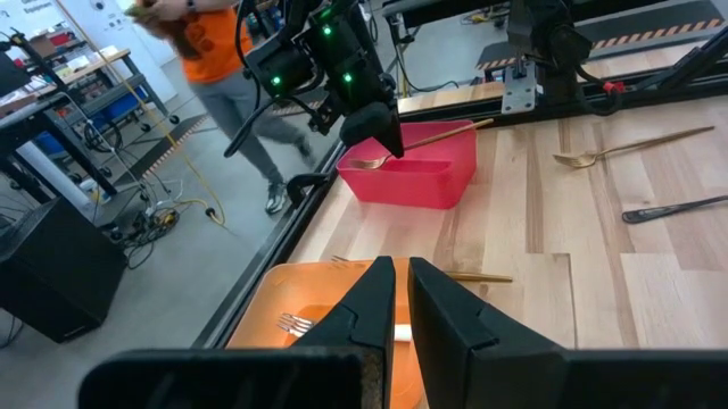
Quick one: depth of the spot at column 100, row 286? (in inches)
85.2 in

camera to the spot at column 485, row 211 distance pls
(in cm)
47.1 cm

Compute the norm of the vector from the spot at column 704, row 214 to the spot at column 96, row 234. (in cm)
285.9 cm

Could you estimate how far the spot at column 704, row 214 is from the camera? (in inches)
14.3 in

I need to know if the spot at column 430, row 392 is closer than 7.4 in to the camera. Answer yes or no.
yes

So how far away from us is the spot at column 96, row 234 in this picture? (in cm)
233.1 cm

